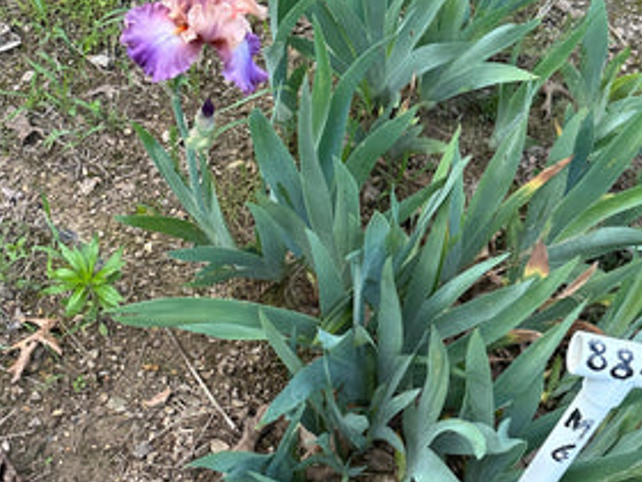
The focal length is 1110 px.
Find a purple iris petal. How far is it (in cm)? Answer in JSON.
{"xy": [157, 42], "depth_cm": 88.5}
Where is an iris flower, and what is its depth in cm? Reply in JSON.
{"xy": [198, 26], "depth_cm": 87.8}
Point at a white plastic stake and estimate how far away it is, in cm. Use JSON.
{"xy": [553, 460], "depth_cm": 77.1}
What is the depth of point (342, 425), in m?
0.979
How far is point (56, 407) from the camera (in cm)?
114.0
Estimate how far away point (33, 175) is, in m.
1.291
